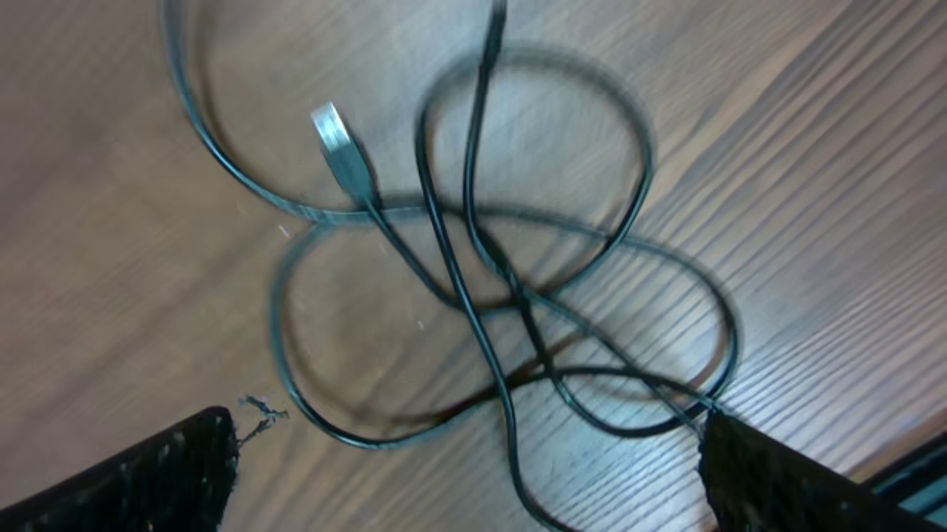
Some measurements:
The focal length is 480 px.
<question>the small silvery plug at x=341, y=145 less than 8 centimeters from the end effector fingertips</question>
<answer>no</answer>
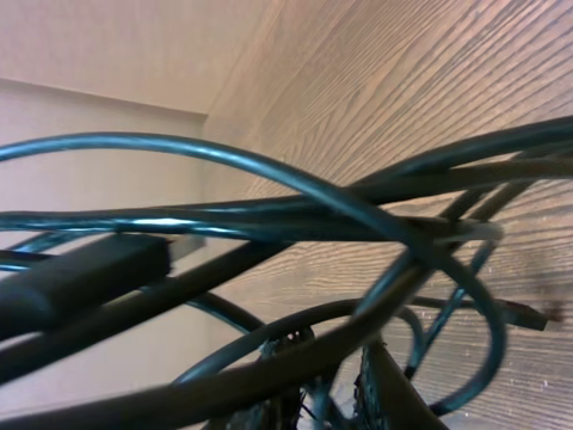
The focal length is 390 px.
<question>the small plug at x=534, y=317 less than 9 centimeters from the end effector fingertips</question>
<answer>no</answer>
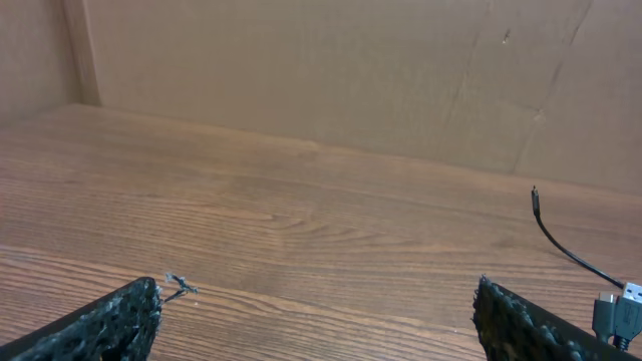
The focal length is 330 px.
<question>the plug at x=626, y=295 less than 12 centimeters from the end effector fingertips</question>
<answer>no</answer>
